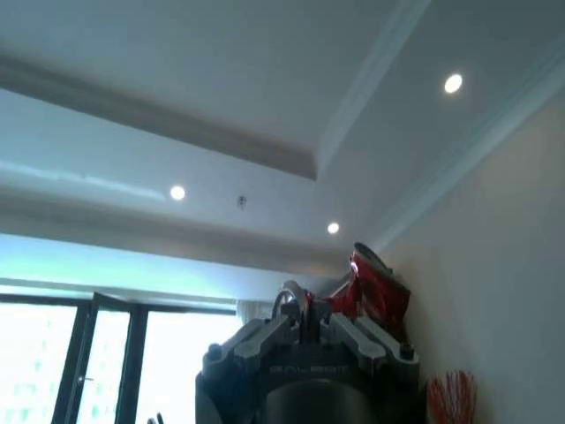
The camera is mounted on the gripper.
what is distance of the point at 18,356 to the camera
Approx. 304.8cm
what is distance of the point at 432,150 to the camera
Approx. 241.8cm
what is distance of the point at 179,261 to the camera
Approx. 285.2cm
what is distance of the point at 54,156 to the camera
Approx. 207.8cm
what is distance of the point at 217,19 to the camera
Approx. 163.5cm
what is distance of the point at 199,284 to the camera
Approx. 332.6cm
